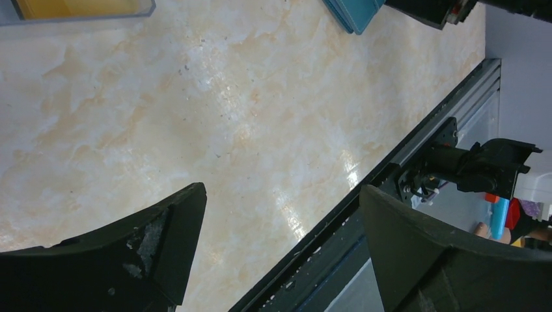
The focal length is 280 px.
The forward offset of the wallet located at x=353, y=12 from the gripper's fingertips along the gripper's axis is 24 centimetres.
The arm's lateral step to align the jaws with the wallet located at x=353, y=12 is 8 centimetres right.
